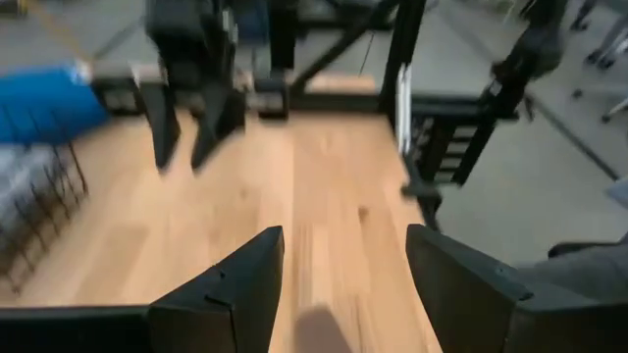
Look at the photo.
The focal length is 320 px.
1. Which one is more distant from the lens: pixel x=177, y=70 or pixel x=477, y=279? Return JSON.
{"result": "pixel x=177, y=70"}
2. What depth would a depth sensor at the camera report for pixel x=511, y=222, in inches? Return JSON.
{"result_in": 62.3}
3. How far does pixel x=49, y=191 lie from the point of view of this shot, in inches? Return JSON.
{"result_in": 15.9}
